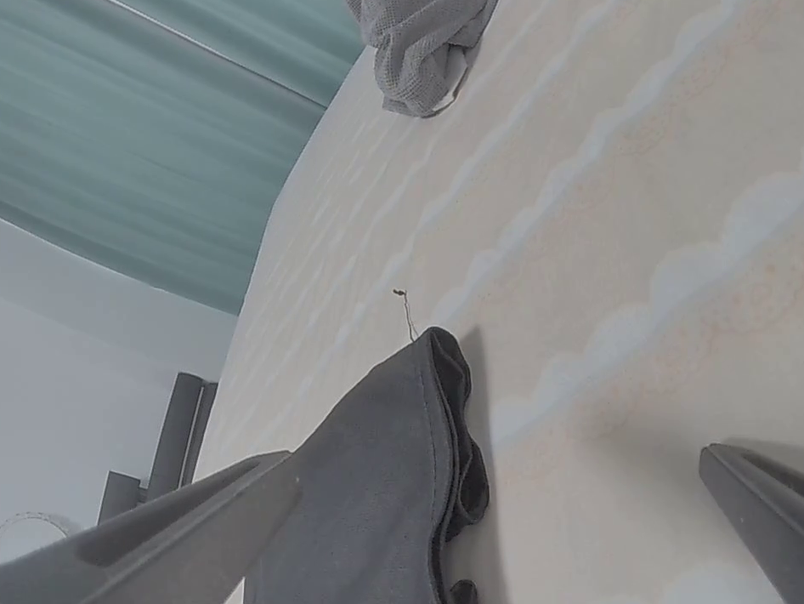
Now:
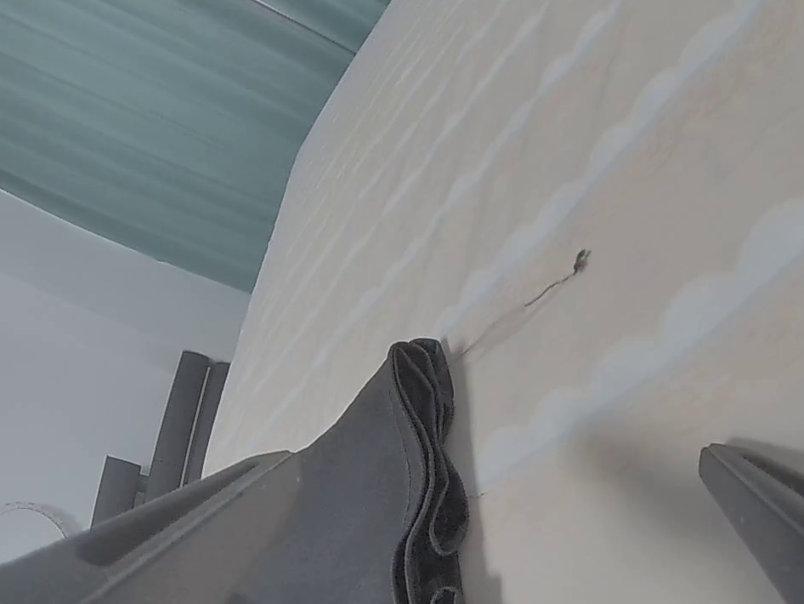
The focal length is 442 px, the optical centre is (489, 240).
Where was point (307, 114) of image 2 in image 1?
[282, 159]
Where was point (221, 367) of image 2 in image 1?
[211, 387]
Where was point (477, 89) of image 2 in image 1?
[322, 299]
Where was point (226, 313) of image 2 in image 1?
[215, 335]
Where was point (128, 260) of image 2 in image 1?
[123, 287]
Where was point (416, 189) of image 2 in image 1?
[292, 358]
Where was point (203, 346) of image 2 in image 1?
[197, 369]
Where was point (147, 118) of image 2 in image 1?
[135, 161]
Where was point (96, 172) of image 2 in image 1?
[91, 208]
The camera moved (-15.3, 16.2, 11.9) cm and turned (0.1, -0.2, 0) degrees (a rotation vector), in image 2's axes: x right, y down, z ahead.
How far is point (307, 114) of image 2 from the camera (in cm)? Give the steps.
Match in image 1: (282, 159)
Lens distortion: too large to triangulate
Depth: about 168.2 cm
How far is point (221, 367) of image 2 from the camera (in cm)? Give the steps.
Match in image 1: (211, 387)
Lens distortion: too large to triangulate
Depth: about 207.4 cm
